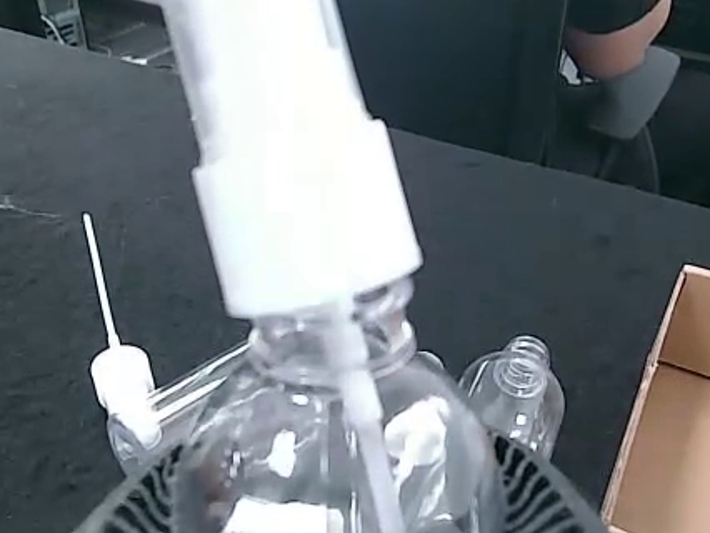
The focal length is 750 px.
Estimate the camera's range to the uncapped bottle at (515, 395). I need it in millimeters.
312
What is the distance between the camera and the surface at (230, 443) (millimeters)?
107
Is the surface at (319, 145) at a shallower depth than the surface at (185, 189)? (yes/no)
Yes.
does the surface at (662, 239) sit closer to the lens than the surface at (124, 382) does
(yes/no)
No.
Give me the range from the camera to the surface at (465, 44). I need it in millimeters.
740
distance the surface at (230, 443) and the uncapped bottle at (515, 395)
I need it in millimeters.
223
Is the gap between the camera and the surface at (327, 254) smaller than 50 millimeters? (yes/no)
No.
